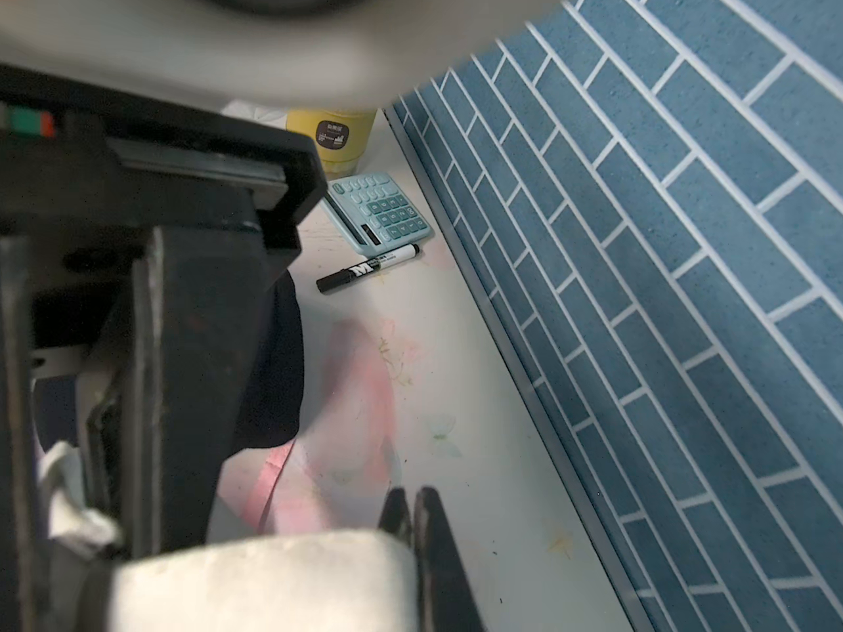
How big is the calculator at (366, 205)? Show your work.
Physical size: about 12.1 cm
Opposite edges: (344, 178), (399, 246)
Size in the image = sqrt((399 - 344)^2 + (246 - 178)^2) = 87 px
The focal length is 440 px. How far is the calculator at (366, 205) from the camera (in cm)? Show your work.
Depth = focal length * physical size / size in the image = 440 * 12.1 / 87 = 61.2 cm
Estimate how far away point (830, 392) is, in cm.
30.3
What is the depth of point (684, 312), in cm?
38.5
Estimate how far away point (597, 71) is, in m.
0.431
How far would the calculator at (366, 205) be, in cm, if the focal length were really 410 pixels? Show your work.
Depth = focal length * physical size / size in the image = 410 * 12.1 / 87 = 57.0 cm
